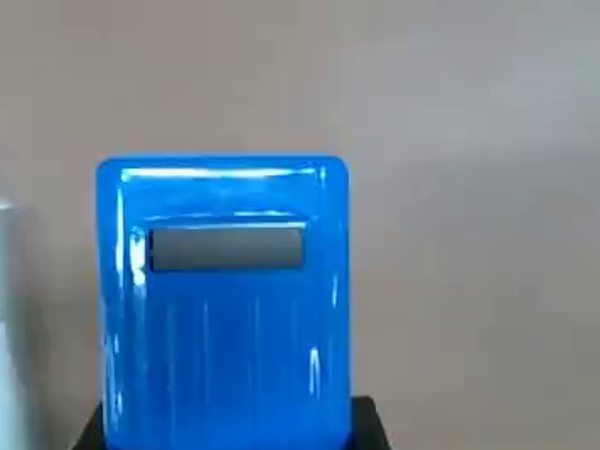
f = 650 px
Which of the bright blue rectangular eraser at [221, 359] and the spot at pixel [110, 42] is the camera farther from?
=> The spot at pixel [110, 42]
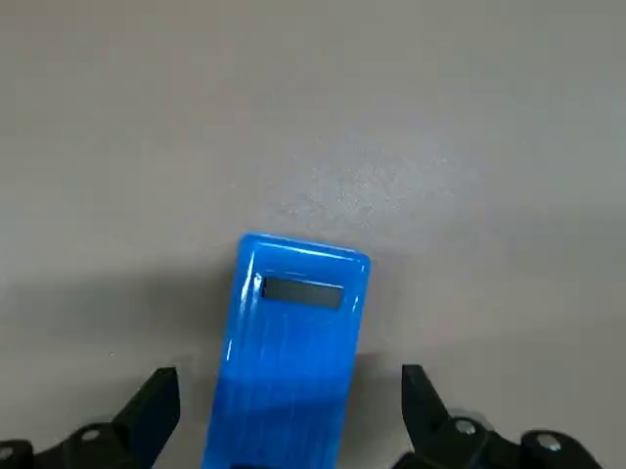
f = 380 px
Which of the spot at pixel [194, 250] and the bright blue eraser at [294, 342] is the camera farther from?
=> The spot at pixel [194, 250]
